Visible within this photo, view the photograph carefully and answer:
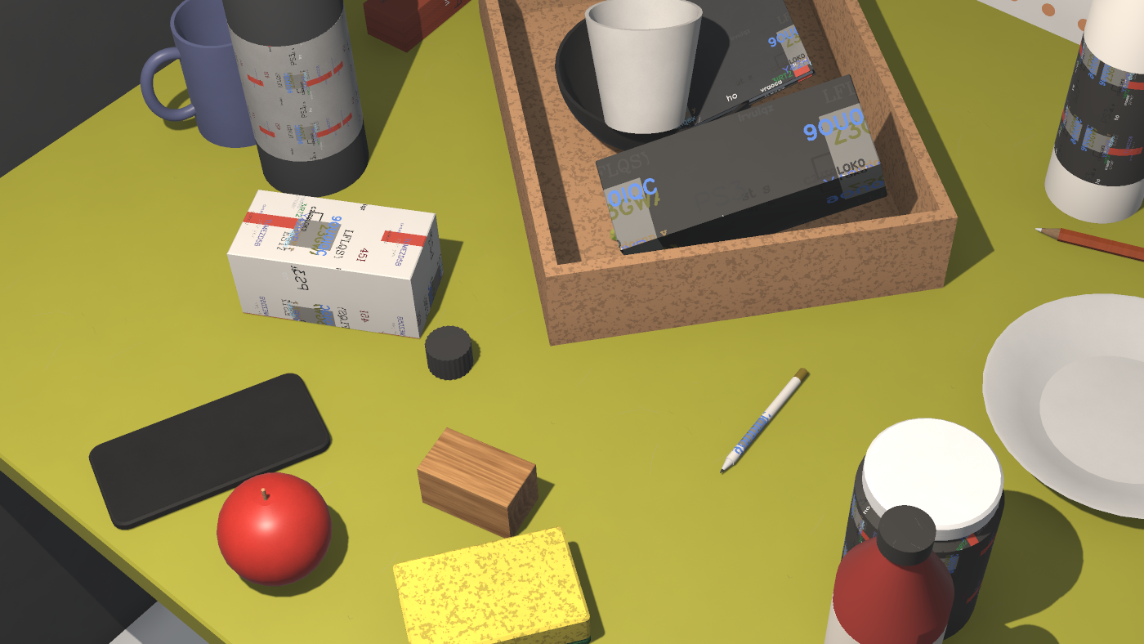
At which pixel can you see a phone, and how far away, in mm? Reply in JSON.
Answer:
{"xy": [207, 450], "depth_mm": 1131}

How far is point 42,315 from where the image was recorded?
1.23 metres

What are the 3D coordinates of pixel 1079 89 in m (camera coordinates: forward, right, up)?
(1.194, 0.374, 0.171)

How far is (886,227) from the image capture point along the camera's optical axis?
3.810 feet

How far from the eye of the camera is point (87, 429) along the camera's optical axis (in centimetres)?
115.7

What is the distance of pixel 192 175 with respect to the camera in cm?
132.8

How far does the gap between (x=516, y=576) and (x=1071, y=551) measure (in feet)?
1.20

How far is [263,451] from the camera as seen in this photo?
1.13 metres

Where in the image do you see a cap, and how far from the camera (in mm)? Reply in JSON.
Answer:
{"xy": [449, 352], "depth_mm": 1166}

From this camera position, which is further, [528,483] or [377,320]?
[377,320]

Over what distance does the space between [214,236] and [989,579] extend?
0.64 m

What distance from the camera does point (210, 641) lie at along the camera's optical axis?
3.495 feet

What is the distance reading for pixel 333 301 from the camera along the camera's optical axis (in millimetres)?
1192

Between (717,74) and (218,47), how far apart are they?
39.2 cm

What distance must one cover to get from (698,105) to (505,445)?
1.075 feet

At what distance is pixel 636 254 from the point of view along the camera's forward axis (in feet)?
3.78

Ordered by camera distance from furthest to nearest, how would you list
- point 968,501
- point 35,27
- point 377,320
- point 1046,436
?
point 35,27
point 377,320
point 1046,436
point 968,501

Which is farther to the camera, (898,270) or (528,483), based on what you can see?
(898,270)

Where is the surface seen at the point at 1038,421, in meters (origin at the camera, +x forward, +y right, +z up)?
(1.131, 0.325, -0.069)
